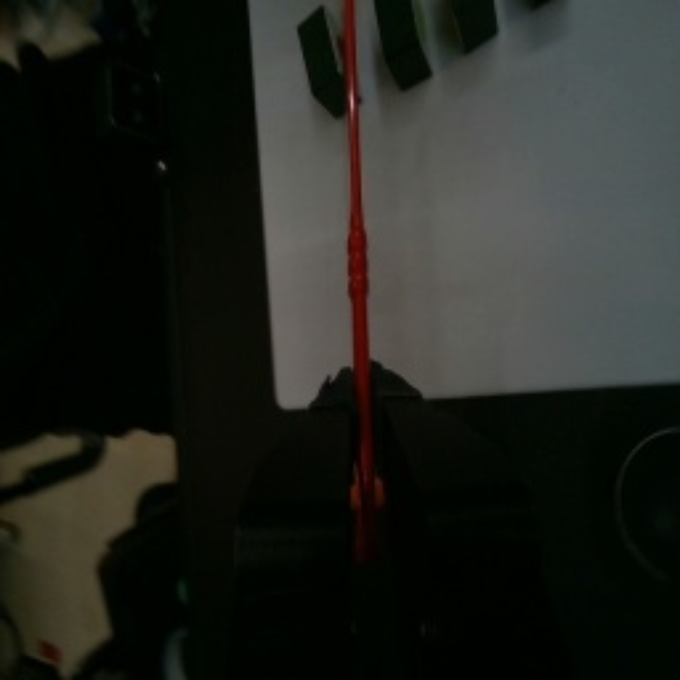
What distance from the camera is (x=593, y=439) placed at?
0.739ft

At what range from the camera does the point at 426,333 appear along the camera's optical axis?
27.5 centimetres

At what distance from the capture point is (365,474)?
11.3cm

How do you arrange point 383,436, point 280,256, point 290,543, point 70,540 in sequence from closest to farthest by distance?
point 290,543 < point 383,436 < point 280,256 < point 70,540

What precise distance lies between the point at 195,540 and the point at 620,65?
431 millimetres

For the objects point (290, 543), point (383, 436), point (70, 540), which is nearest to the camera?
point (290, 543)

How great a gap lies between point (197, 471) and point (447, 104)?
1.064 ft

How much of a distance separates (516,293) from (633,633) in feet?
0.488

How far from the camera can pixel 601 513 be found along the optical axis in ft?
0.736

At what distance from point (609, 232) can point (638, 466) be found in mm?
93

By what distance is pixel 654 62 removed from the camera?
8.11 inches

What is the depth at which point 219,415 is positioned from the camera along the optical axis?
0.384m

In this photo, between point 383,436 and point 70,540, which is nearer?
point 383,436

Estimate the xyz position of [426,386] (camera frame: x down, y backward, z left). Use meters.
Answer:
(0.023, -0.276, -0.056)

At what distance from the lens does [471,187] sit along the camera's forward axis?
0.840ft

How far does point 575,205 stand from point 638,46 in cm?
6.3

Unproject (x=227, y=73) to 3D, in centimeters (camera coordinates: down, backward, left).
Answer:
(-17.8, -36.6, 10.2)

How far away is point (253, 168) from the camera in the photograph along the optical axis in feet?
1.157

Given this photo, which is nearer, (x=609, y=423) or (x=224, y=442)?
(x=609, y=423)

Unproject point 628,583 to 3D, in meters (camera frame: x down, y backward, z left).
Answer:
(0.097, -0.219, -0.152)

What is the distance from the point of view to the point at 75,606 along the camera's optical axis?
62.31 inches

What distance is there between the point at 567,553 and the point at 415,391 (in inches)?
7.09

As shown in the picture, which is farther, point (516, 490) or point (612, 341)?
point (612, 341)
